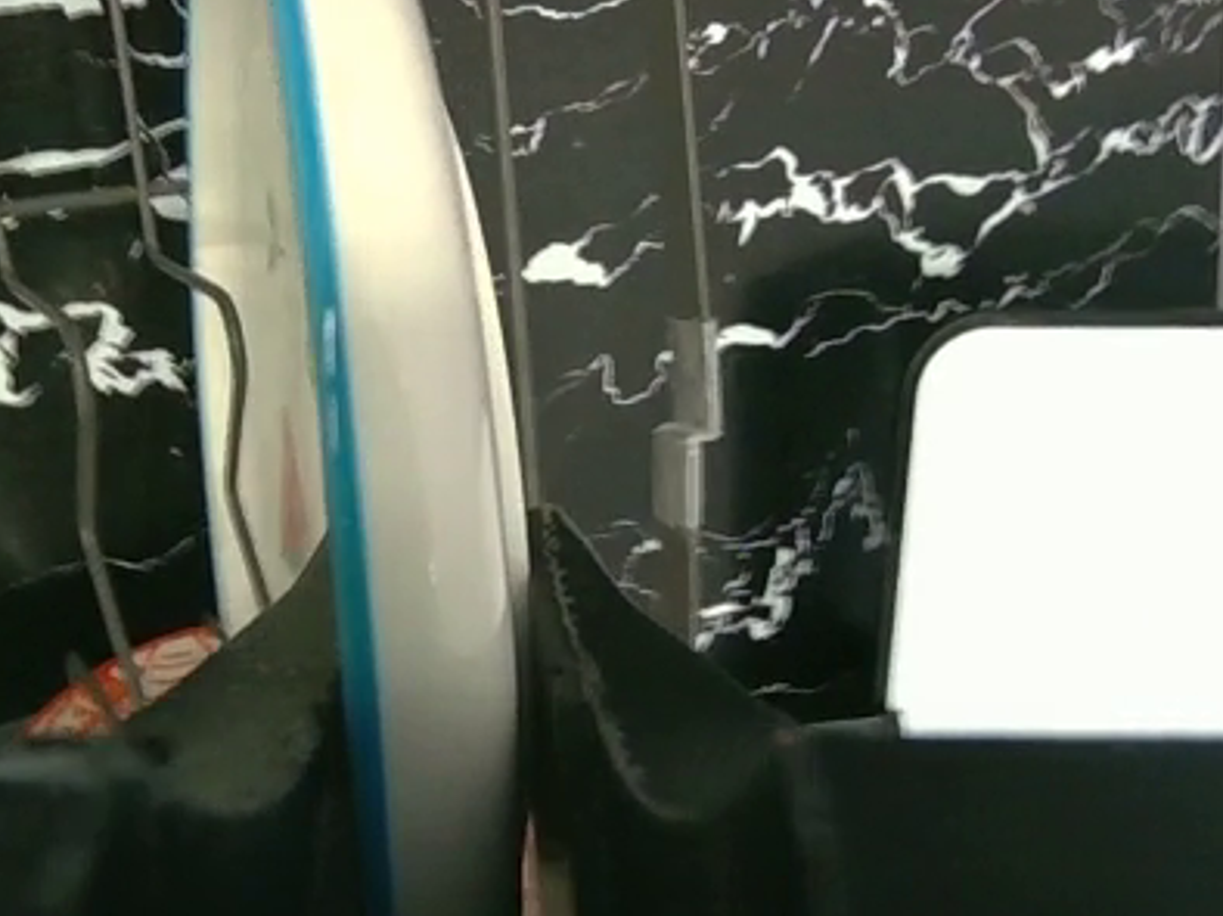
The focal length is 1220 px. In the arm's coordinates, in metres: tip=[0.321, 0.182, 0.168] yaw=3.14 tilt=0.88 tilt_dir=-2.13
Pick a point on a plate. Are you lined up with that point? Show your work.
Plate: at (330, 200)
Going straight down, the gripper lands at: (107, 368)
Offset right in the image ≈ -0.036 m (measured parallel to the ground, though from here the point appears right of the landing spot)
Offset up in the image ≈ 0.040 m
Image right, in the arm's axes = (cos(yaw), sin(yaw)) = (cos(3.14), sin(3.14)) = (-1.000, 0.002)
Image up, in the arm's axes = (-sin(yaw), cos(yaw)) = (-0.002, -1.000)
Move = offset right * image right + offset up * image up = -0.036 * (-1.000, 0.002) + 0.040 * (-0.002, -1.000) = (0.036, -0.040) m
New position = tip + move = (0.321, 0.182) + (0.036, -0.040) = (0.357, 0.142) m
Length of the move = sqrt(0.036^2 + (-0.040)^2) = 0.054 m
Lined up (within 0.02 m)? 0.054 >= 0.02, so no
